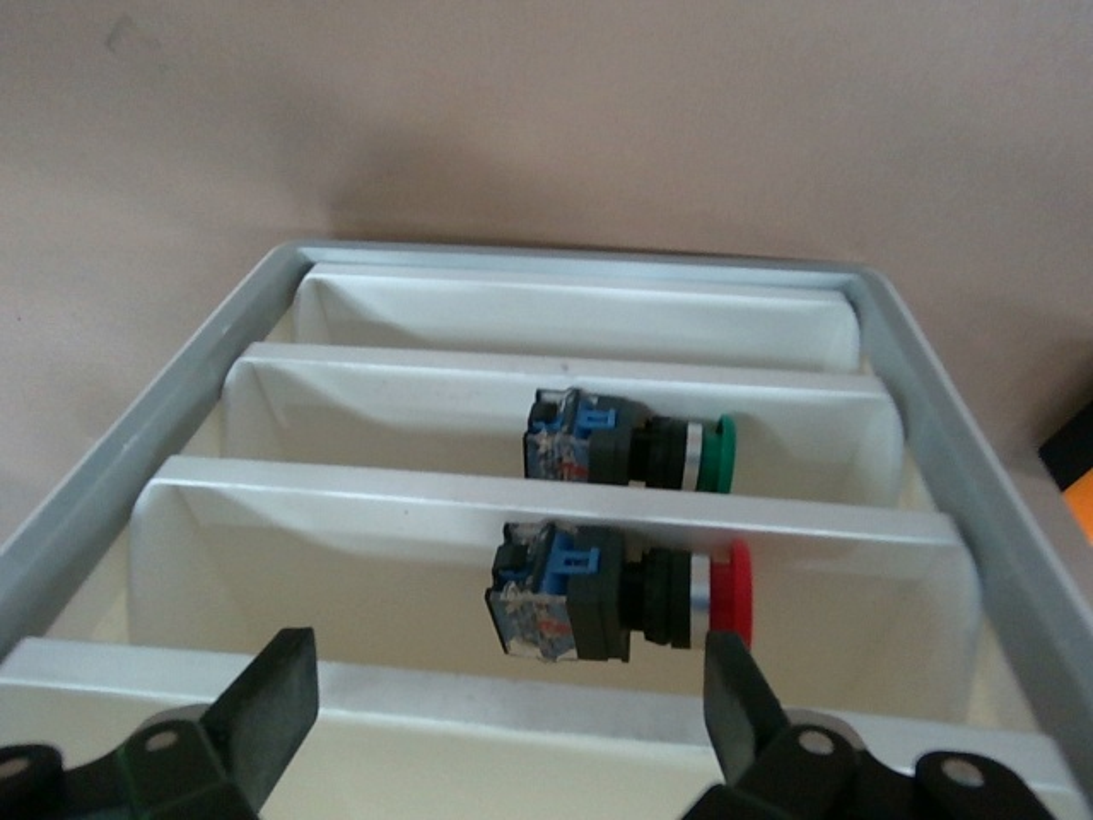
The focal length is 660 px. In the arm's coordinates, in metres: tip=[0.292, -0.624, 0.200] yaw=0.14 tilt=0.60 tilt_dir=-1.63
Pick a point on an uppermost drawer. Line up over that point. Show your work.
Uppermost drawer: pixel (514, 725)
Going straight down, the gripper lands at: (510, 667)
Error right in the image ~ 0.004 m
Error up in the image ~ -0.002 m
Image right, in the arm's axes = (cos(yaw), sin(yaw)) = (cos(0.14), sin(0.14)) = (0.990, 0.140)
Image up, in the arm's axes = (-sin(yaw), cos(yaw)) = (-0.140, 0.990)
Move = error right * image right + error up * image up = 0.004 * (0.990, 0.140) + (-0.002) * (-0.140, 0.990) = (0.004, -0.001) m
Target = tip + move = (0.292, -0.624) + (0.004, -0.001) = (0.296, -0.625) m
Distance to move = sqrt(0.004**2 + (-0.001)**2) = 0.004 m
Lined up to begin with (within 0.02 m)? 0.004 < 0.02, so yes
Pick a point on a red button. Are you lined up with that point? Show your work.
Red button: pixel (617, 590)
Going straight down, the gripper lands at: (510, 667)
Error right in the image ~ 0.025 m
Error up in the image ~ -0.009 m (measured in the arm's xy plane; from this camera angle, the point appears above the landing spot)
Image right, in the arm's axes = (cos(yaw), sin(yaw)) = (cos(0.14), sin(0.14)) = (0.990, 0.140)
Image up, in the arm's axes = (-sin(yaw), cos(yaw)) = (-0.140, 0.990)
Move = error right * image right + error up * image up = 0.025 * (0.990, 0.140) + (-0.009) * (-0.140, 0.990) = (0.026, -0.005) m
Target = tip + move = (0.292, -0.624) + (0.026, -0.005) = (0.318, -0.629) m
Distance to move = sqrt(0.026**2 + (-0.005)**2) = 0.026 m
Lined up (within 0.02 m)? 0.026 >= 0.02, so no
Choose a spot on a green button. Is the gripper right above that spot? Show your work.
Green button: pixel (624, 448)
Going straight down, the gripper lands at: (510, 667)
Error right in the image ~ 0.025 m
Error up in the image ~ -0.010 m (measured in the arm's xy plane; from this camera angle, the point appears above the landing spot)
Image right, in the arm's axes = (cos(yaw), sin(yaw)) = (cos(0.14), sin(0.14)) = (0.990, 0.140)
Image up, in the arm's axes = (-sin(yaw), cos(yaw)) = (-0.140, 0.990)
Move = error right * image right + error up * image up = 0.025 * (0.990, 0.140) + (-0.010) * (-0.140, 0.990) = (0.026, -0.006) m
Target = tip + move = (0.292, -0.624) + (0.026, -0.006) = (0.318, -0.630) m
Distance to move = sqrt(0.026**2 + (-0.006)**2) = 0.027 m
Lined up (within 0.02 m)? 0.027 >= 0.02, so no
